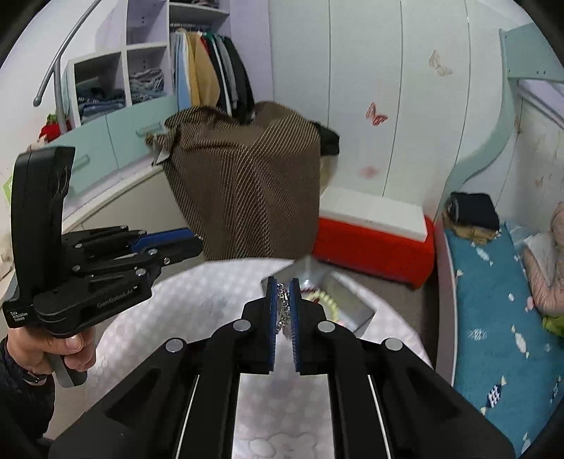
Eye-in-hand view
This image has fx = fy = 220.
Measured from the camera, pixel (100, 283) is 0.093 metres away.
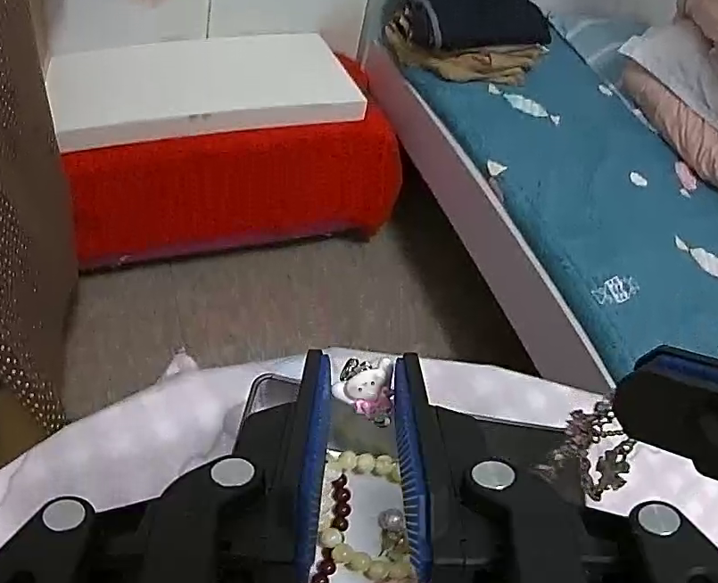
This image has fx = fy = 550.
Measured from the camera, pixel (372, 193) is 1.190 metres away.
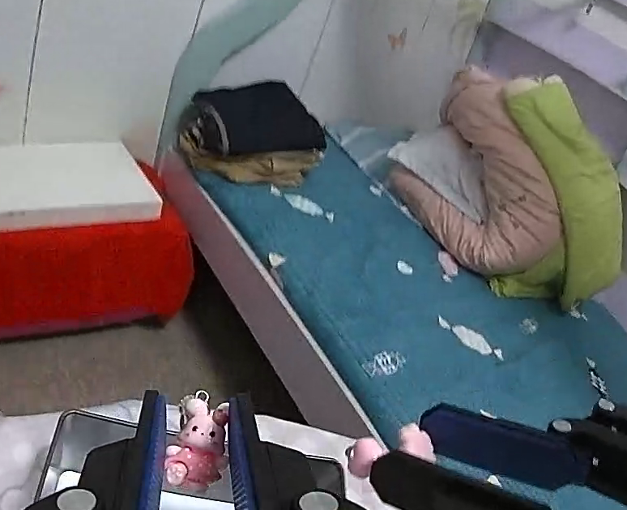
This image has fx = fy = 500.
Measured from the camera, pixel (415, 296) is 1.078 metres away.
